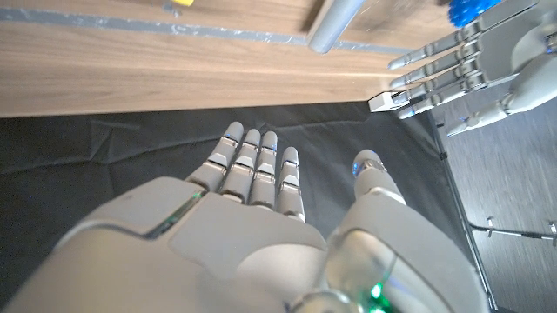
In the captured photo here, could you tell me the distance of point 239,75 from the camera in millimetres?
383

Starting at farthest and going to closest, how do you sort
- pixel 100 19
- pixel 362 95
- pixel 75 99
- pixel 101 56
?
pixel 362 95 > pixel 75 99 > pixel 101 56 > pixel 100 19

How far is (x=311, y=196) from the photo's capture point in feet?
1.97

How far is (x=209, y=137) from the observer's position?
527 mm

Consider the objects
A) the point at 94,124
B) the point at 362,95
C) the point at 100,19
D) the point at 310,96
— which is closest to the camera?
the point at 100,19

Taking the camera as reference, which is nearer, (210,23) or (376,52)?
(210,23)

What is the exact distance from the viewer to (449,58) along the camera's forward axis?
282 millimetres

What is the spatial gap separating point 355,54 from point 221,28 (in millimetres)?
280

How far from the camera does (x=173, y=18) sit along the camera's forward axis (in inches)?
9.47

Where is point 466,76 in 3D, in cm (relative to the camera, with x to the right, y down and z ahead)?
(25.8, -11.3, 27.0)

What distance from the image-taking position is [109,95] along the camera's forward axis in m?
0.35

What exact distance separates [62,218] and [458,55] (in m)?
0.74

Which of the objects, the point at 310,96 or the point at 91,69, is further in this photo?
the point at 310,96

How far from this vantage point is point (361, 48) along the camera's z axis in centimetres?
39.2

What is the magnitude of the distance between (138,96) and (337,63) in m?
0.41

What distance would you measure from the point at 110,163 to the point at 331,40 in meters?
0.51

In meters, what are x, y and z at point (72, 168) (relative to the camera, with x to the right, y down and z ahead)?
(-0.425, 0.009, 0.393)

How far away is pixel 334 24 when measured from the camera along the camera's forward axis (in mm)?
260

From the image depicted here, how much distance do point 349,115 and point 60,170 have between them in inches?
30.45

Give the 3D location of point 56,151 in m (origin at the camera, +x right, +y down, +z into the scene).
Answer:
(-0.444, -0.021, 0.381)

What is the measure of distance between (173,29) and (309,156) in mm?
454

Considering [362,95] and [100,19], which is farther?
[362,95]

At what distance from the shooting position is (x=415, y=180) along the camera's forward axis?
0.74 m
